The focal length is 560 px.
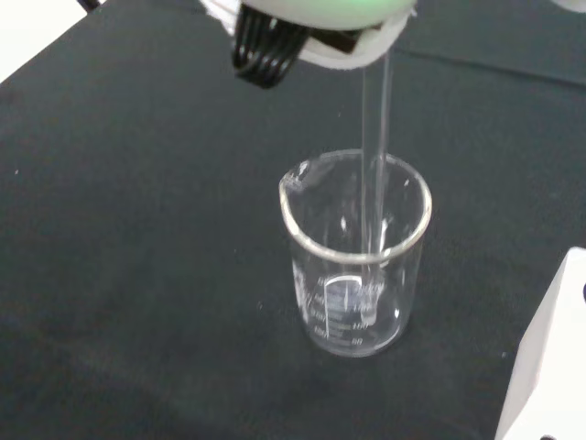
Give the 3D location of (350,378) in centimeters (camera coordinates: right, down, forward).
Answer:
(2.9, 8.5, 30.2)

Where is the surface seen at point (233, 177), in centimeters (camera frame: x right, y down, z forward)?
(-4.6, -3.2, 40.7)

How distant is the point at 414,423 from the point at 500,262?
11.7cm

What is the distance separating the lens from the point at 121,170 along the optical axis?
0.420m

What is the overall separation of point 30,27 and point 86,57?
96 millimetres

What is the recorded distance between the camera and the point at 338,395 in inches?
11.64

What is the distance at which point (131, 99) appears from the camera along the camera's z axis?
18.69 inches

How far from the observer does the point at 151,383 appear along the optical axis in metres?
0.307

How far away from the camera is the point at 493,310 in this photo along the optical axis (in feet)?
1.057

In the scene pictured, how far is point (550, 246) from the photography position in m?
0.348

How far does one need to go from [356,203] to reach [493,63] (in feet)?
0.837

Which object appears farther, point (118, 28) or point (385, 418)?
point (118, 28)

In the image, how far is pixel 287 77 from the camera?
1.576 ft

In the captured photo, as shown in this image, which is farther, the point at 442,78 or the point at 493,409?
the point at 442,78

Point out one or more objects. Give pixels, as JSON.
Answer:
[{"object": "clear glass beaker", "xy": [353, 253]}, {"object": "thin glass rod", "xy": [375, 118]}]

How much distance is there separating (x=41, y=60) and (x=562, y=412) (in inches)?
19.99

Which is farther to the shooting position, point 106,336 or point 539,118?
point 539,118

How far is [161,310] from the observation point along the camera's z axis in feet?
1.107
